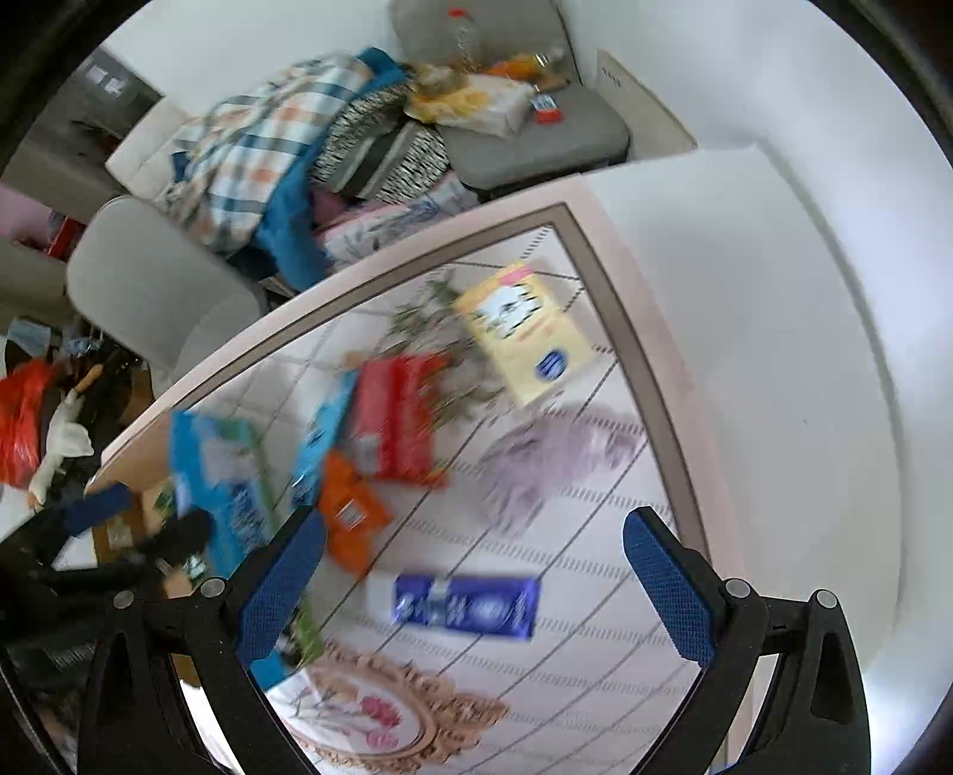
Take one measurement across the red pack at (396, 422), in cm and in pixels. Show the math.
Real span ≈ 9.3 cm
Edge pixels: (394, 479), (399, 356)
Apparent span = √((399 − 394)² + (479 − 356)²) = 123 px
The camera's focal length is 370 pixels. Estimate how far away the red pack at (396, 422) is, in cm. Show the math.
Distance from the camera = focal length × real span ÷ apparent span = 370 × 9.3 ÷ 123 = 28.0 cm
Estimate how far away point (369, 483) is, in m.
0.30
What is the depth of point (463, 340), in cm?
29.6
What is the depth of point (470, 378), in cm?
29.1
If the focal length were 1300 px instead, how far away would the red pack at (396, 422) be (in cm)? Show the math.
Distance from the camera = focal length × real span ÷ apparent span = 1300 × 9.3 ÷ 123 = 98.3 cm
